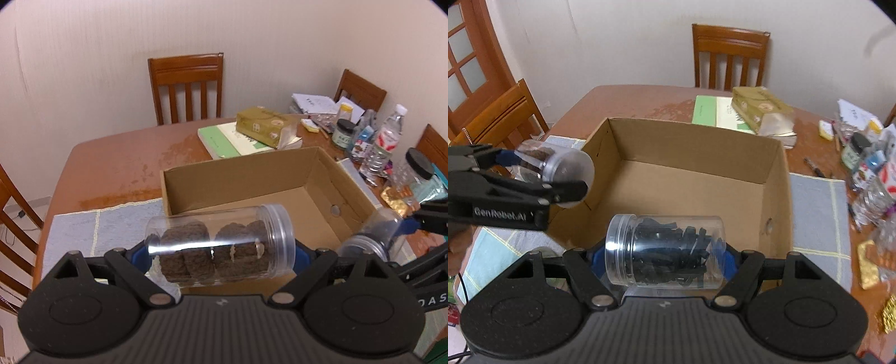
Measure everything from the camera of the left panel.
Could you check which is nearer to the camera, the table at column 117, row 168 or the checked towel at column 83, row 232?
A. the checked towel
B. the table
A.
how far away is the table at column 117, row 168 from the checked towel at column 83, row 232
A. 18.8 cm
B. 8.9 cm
A.
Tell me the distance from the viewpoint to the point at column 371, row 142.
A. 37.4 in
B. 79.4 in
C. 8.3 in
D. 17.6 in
D.
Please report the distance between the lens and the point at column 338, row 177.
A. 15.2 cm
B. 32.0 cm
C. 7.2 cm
B.
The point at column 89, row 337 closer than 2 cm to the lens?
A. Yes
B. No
B.
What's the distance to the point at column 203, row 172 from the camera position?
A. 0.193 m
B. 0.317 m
B.
